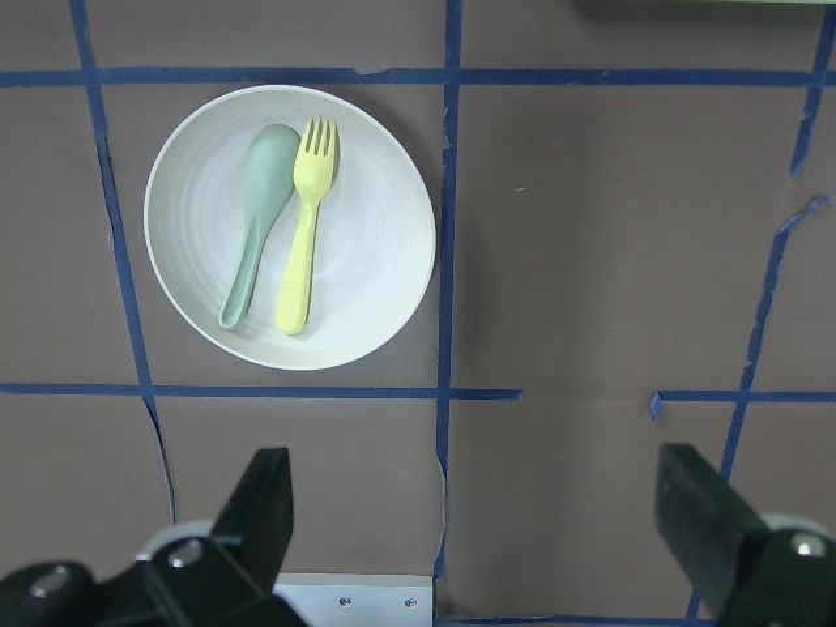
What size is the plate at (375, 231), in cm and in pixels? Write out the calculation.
Real span: about 19.4 cm
Edges: (145, 227), (434, 227)
Span in pixels = 434 - 145 = 289 px
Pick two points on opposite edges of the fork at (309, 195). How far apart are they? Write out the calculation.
Real span: about 15.4 cm
Edges: (290, 334), (321, 119)
Span in pixels = sqrt((321 - 290)^2 + (334 - 119)^2) = 217 px
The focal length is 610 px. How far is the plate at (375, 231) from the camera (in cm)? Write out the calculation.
Distance = focal length * real span / span in pixels = 610 * 19.4 / 289 = 40.9 cm
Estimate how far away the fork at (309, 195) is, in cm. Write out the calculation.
Distance = focal length * real span / span in pixels = 610 * 15.4 / 217 = 43.3 cm
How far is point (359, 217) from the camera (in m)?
0.431
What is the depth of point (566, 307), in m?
0.458
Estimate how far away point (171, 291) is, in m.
0.426
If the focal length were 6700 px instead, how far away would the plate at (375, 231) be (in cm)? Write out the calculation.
Distance = focal length * real span / span in pixels = 6700 * 19.4 / 289 = 449.8 cm
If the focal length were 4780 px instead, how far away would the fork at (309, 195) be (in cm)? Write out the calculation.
Distance = focal length * real span / span in pixels = 4780 * 15.4 / 217 = 339.2 cm
